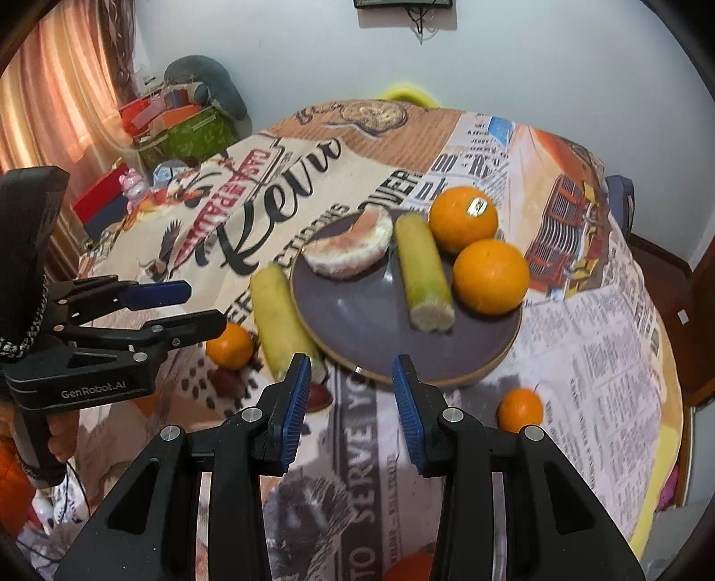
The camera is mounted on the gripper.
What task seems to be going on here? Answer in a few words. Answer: Moving fruit on or off a plate
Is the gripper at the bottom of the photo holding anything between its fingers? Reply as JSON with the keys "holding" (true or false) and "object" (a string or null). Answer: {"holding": false, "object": null}
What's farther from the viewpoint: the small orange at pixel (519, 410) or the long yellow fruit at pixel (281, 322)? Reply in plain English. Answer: The long yellow fruit is further away.
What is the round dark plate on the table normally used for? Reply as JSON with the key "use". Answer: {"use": "holding or serving food"}
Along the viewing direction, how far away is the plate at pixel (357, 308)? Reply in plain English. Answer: I'd say 22.1 centimetres.
